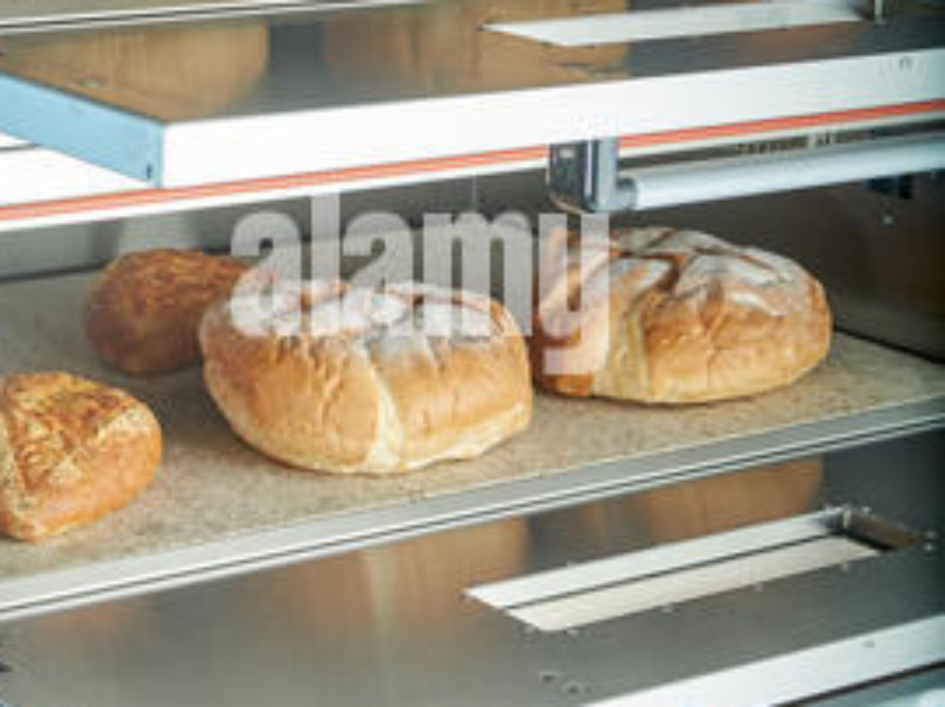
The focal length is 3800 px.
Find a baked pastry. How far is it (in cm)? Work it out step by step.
Pixel: (365, 372)
Opposite edges: (204, 358), (530, 386)
Apparent size = √((530 − 204)² + (386 − 358)²) = 327 px
True size ≈ 24.6 cm
Distance = focal length × true size / apparent size = 3800 × 24.6 / 327 = 285.9 cm
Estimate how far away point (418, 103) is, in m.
2.29
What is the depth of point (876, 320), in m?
3.25
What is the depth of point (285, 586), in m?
2.65
